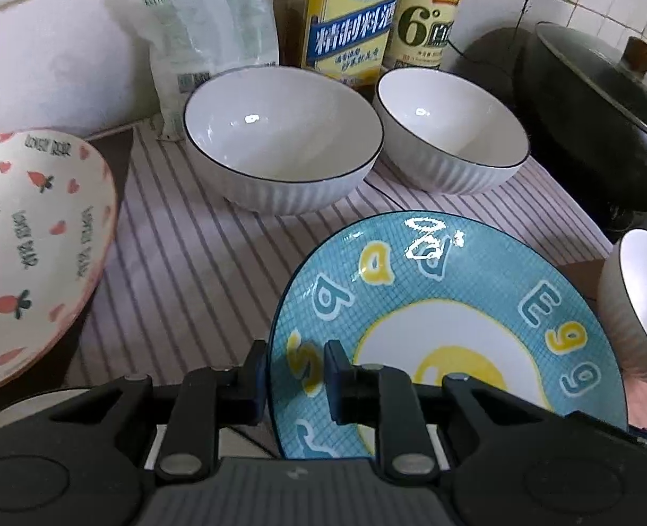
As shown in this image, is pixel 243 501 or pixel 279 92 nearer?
pixel 243 501

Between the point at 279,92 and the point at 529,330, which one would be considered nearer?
the point at 529,330

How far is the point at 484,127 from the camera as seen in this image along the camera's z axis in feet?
0.99

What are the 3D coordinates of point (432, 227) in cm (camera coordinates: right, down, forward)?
(6.1, -1.9, 21.6)

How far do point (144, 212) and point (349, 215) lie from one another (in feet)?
0.47

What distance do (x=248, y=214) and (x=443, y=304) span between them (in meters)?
0.14

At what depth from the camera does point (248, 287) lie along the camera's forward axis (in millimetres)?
236

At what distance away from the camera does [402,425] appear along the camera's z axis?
0.243 ft

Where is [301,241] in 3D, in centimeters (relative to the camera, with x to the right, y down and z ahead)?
(-1.5, -1.4, 26.0)

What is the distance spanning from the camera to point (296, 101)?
0.886ft

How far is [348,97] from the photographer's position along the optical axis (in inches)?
10.35

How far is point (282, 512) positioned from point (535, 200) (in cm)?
36.8

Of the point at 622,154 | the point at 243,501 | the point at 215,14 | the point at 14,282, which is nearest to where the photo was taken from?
the point at 243,501

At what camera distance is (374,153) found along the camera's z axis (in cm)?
23.1

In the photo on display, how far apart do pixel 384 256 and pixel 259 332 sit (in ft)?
0.27

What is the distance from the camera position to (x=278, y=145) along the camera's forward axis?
27.8 cm

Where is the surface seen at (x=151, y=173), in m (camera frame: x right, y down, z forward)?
(-0.128, -0.067, 0.271)

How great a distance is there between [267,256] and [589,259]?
0.29 m

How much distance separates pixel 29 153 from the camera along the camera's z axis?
23.2 centimetres

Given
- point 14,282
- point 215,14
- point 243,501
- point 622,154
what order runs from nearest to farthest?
point 243,501 < point 14,282 < point 215,14 < point 622,154

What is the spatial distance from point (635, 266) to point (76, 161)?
0.44 meters

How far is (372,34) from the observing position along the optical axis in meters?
0.27

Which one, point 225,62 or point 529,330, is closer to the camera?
point 529,330
